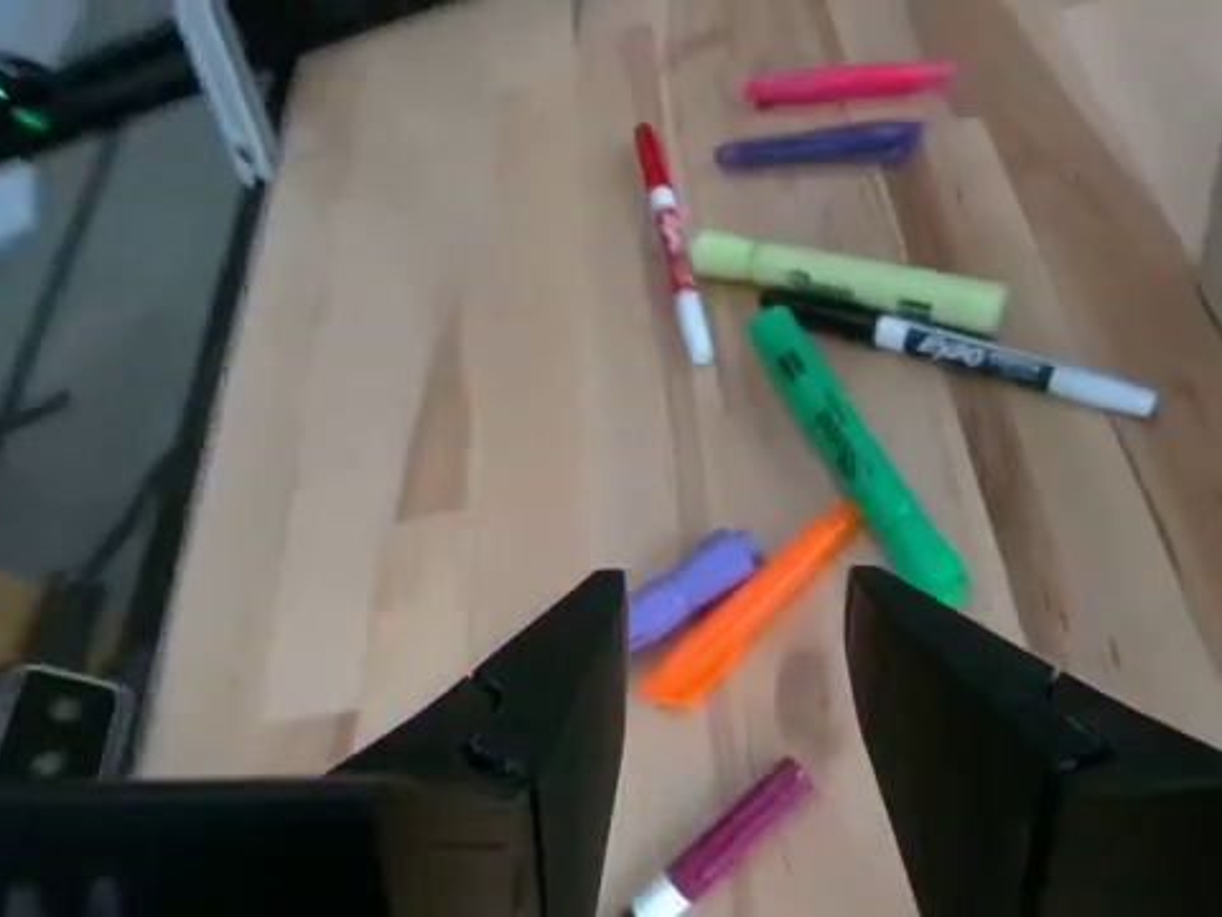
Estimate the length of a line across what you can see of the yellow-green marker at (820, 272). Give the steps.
Actual size ≈ 11.8 cm
Endpoints: (694, 246), (1000, 311)
Apparent size = √((1000 - 694)² + (311 - 246)²) = 313 px
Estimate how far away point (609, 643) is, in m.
0.086
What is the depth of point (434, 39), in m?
0.488
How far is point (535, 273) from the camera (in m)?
0.368
